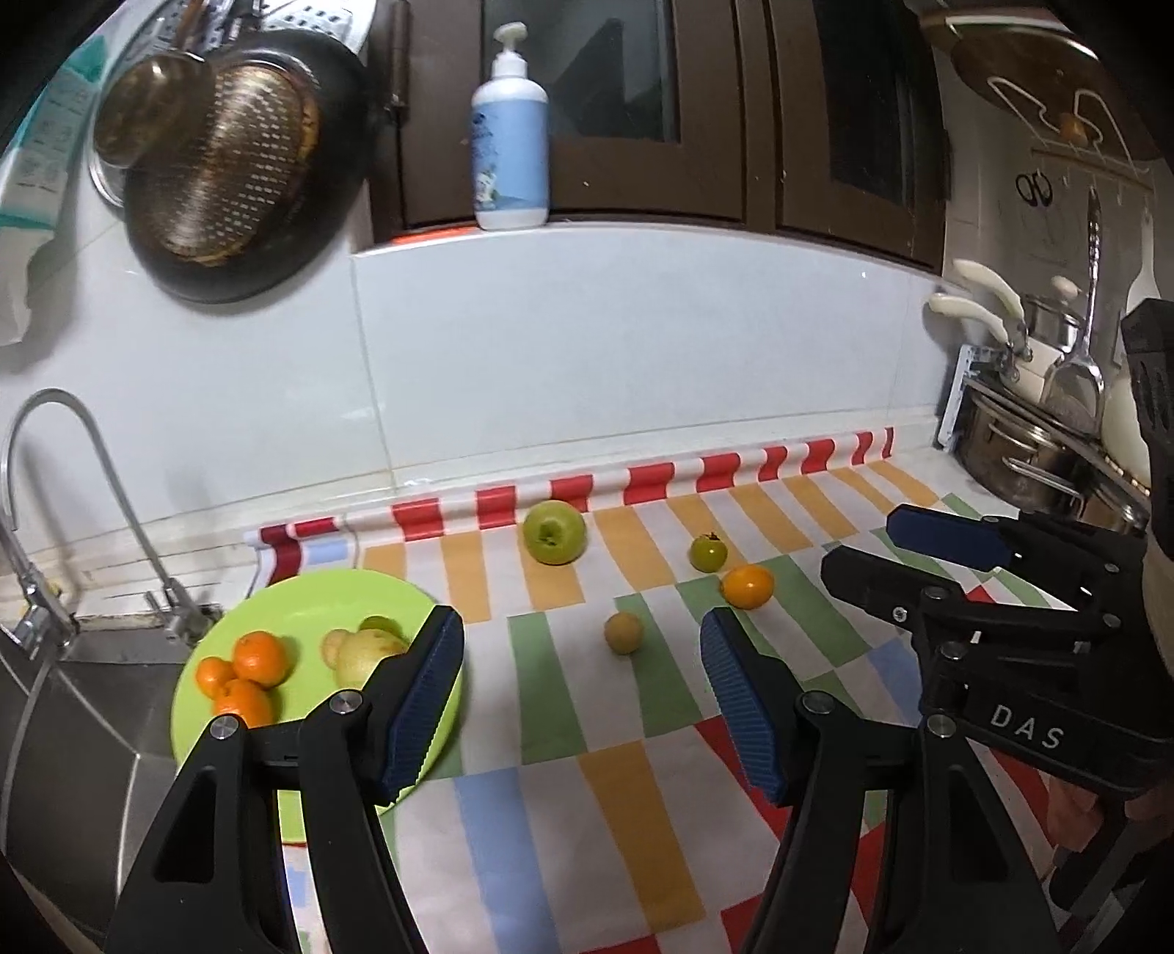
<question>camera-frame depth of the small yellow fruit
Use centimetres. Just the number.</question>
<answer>27</answer>
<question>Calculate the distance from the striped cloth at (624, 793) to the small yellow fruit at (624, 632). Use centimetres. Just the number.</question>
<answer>10</answer>
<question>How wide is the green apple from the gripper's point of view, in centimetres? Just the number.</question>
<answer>5</answer>
